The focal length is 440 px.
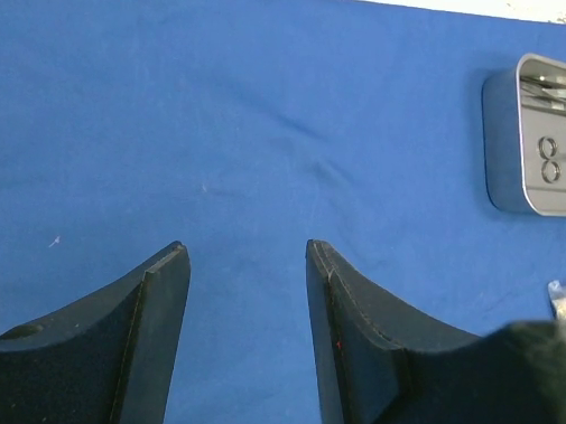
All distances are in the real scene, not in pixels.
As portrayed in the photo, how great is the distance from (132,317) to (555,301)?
507 mm

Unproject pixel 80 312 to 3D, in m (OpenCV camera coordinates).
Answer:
(-0.039, 0.020, 0.084)

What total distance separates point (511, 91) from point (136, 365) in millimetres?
443

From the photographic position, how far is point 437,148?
0.423 meters

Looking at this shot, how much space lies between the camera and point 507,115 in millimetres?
426

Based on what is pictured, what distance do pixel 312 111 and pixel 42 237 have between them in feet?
0.724

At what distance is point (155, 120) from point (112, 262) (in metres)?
0.101

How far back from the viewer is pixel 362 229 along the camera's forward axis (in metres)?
0.374

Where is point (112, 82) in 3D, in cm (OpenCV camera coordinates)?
(-11.6, -8.8, 29.0)

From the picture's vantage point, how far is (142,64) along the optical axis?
301mm

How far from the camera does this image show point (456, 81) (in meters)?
0.443

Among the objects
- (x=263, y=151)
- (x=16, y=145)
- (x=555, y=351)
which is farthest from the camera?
(x=263, y=151)

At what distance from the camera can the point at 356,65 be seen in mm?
387

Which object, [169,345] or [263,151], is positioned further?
[263,151]

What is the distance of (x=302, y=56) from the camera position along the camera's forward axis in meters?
0.362

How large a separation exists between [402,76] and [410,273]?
0.182m

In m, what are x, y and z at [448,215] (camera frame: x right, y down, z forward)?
(0.157, 0.003, 0.421)

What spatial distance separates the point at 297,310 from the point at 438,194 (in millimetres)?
182

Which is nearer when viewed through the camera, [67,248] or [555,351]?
[555,351]

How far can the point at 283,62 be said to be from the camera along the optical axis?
1.156 ft

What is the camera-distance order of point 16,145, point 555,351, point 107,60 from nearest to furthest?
1. point 555,351
2. point 16,145
3. point 107,60

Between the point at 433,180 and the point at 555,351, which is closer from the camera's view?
the point at 555,351

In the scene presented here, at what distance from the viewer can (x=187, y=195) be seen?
308mm
